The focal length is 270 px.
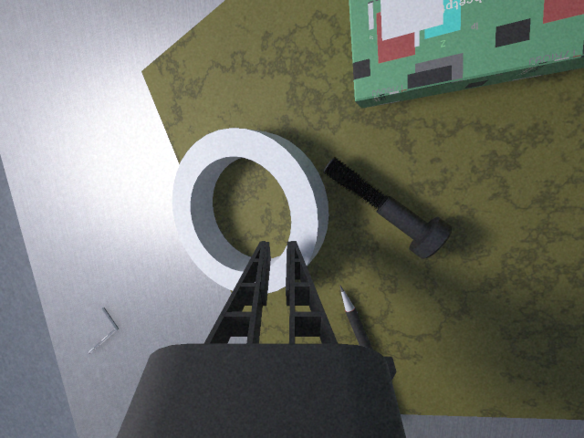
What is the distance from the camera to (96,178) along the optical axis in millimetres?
253

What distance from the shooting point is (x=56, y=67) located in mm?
240

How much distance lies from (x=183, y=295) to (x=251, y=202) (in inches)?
4.64

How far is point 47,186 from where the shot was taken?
0.286 metres

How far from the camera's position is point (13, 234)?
164.7cm

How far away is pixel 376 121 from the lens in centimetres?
15.1

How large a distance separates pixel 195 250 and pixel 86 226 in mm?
167

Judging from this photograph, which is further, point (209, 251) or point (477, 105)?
point (209, 251)

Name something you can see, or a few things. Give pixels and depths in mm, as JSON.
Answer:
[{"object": "bolt", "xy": [393, 211], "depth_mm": 142}, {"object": "hex key", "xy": [107, 337], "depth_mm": 303}]

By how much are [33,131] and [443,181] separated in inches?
14.84

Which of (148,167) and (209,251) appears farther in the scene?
(148,167)

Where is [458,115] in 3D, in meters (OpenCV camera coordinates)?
(0.085, -0.053, 0.136)

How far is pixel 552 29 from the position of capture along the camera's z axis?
0.326 ft

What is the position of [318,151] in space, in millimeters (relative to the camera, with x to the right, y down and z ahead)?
(16, -42, 167)

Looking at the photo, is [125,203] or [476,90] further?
[125,203]

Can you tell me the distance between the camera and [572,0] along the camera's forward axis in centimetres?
9.6

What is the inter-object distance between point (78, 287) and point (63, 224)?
0.075m

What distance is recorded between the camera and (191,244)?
0.193 metres
